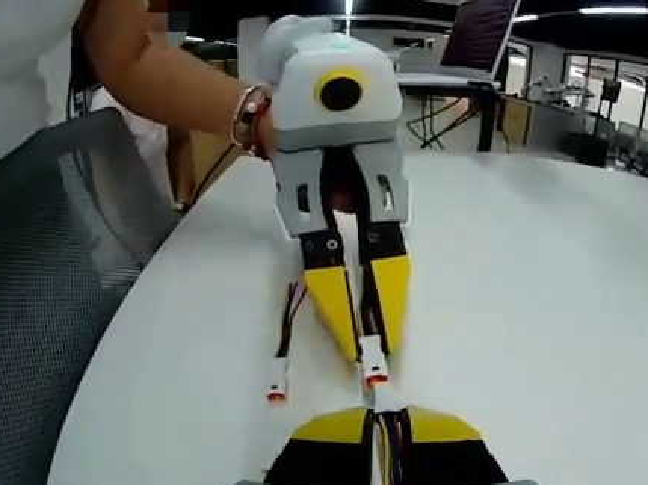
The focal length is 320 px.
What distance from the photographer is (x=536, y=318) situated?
183 mm

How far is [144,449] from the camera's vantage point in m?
0.125

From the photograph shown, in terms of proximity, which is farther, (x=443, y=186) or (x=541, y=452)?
(x=443, y=186)

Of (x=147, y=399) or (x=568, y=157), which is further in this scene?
(x=568, y=157)

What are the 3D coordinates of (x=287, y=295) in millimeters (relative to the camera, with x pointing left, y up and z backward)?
(27, -38, -230)

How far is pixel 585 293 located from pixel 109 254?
1.447ft

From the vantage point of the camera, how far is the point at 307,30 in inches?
6.54

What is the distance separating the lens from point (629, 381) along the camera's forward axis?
11.8cm

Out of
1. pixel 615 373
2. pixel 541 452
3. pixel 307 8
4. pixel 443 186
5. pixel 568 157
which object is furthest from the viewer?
pixel 307 8

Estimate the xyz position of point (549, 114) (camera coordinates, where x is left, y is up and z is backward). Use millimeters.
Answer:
(-2877, 1812, -3223)

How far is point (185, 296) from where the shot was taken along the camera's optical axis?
0.236 metres

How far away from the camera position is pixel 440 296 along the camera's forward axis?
214mm

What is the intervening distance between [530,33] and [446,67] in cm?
542.3

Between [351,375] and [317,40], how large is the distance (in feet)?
0.635

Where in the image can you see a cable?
[283,355]

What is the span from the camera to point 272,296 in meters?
0.230

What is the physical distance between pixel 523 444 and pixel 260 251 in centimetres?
25.0

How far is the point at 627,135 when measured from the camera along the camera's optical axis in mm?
2768
